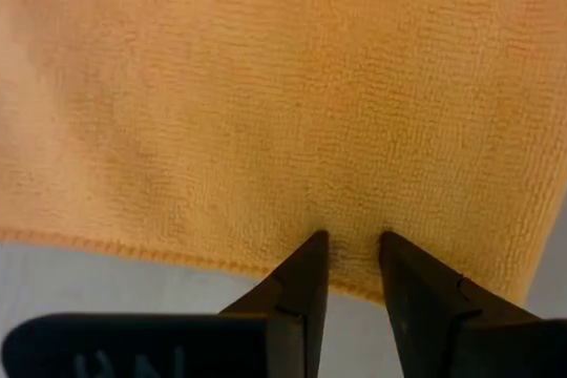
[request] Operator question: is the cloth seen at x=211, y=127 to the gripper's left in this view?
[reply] Yes.
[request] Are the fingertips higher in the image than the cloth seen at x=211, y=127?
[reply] No.
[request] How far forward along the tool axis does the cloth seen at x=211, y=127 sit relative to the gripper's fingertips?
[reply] 1.0 cm.
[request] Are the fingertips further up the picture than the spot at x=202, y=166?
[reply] No.
